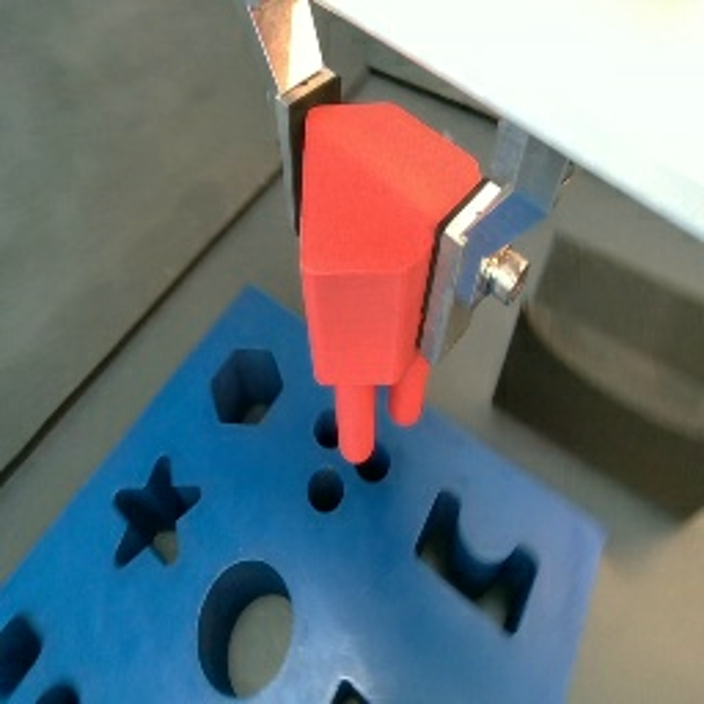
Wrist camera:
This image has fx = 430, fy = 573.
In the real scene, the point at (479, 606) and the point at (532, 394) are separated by 0.097 m, point to point.
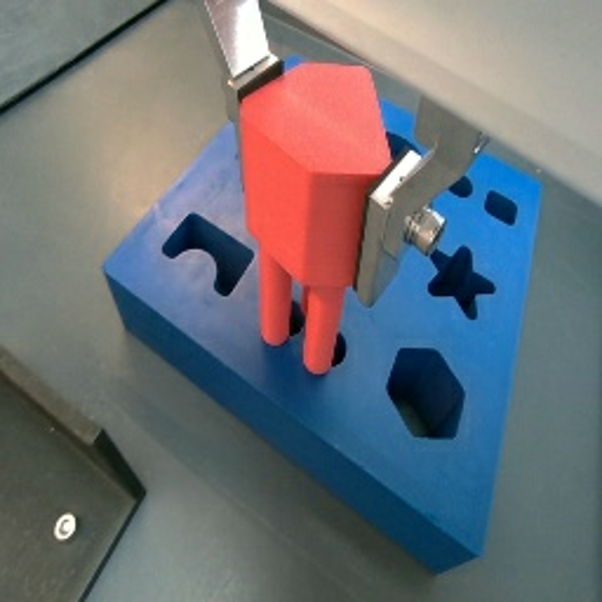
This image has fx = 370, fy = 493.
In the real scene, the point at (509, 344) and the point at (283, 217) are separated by 0.159 m, point to point.
